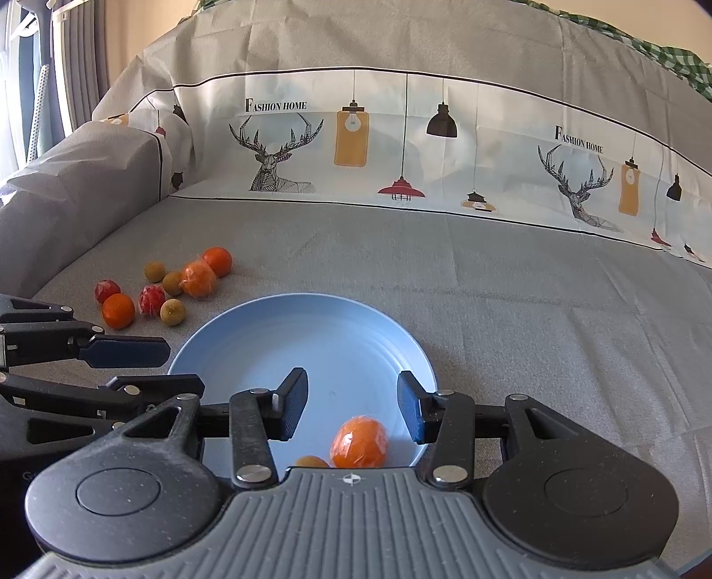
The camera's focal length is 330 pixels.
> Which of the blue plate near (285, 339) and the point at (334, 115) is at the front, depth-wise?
The closer one is the blue plate near (285, 339).
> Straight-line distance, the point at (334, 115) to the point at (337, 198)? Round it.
Roughly 7 inches in a straight line.
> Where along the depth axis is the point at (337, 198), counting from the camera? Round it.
21 inches, roughly.
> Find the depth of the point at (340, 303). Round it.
12 inches, roughly.
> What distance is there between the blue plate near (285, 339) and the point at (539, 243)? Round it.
Roughly 16 inches in a straight line.
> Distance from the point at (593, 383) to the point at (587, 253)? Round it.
About 11 inches.
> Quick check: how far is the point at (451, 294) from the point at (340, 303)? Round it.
5 inches or so.
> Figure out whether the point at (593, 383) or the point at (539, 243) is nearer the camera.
The closer one is the point at (593, 383).
